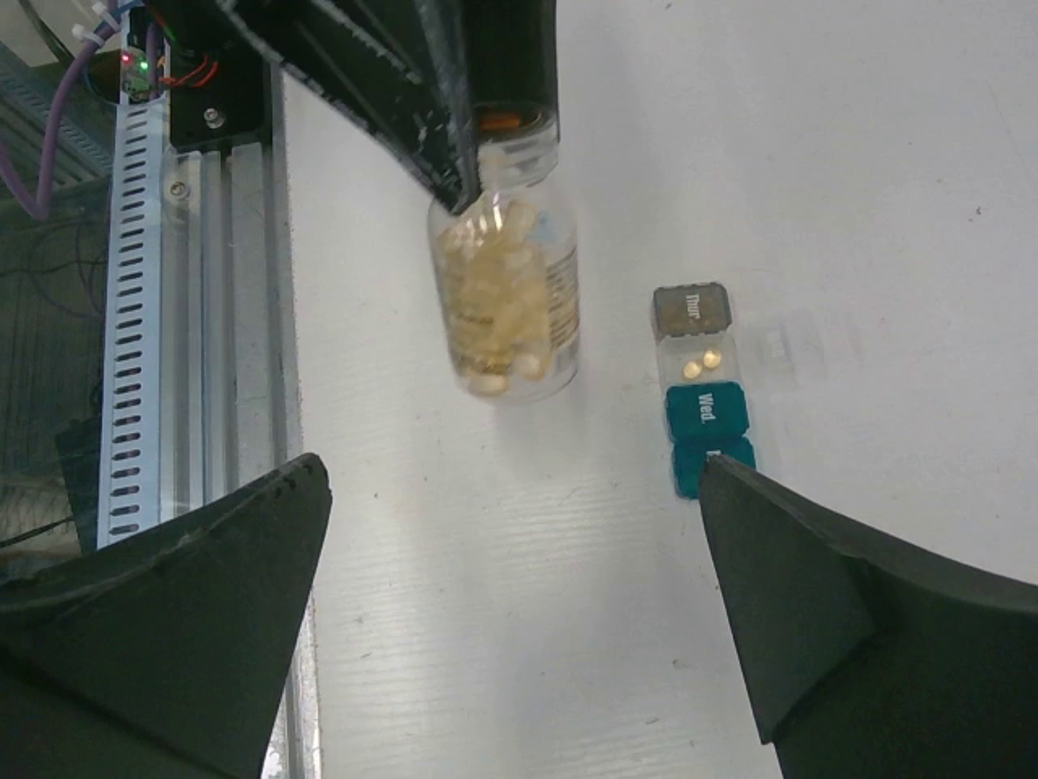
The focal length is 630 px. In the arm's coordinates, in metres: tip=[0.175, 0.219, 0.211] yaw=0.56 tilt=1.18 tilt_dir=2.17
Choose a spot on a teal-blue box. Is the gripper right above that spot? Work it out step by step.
Teal-blue box: at (701, 409)
Spot straight below the gripper: (556, 533)
Offset right in the image ≈ 0.076 m
Offset up in the image ≈ 0.060 m
Image right, in the arm's axes = (cos(yaw), sin(yaw)) = (cos(0.56), sin(0.56)) = (0.847, 0.531)
Image up, in the arm's axes = (-sin(yaw), cos(yaw)) = (-0.531, 0.847)
Move = offset right × image right + offset up × image up = 0.076 × (0.847, 0.531) + 0.060 × (-0.531, 0.847) = (0.033, 0.091) m
New position = tip + move = (0.175, 0.219) + (0.033, 0.091) = (0.208, 0.310) m
Length of the move = √(0.033² + 0.091²) = 0.097 m
Lined up (within 0.02 m)? 0.097 ≥ 0.02, so no
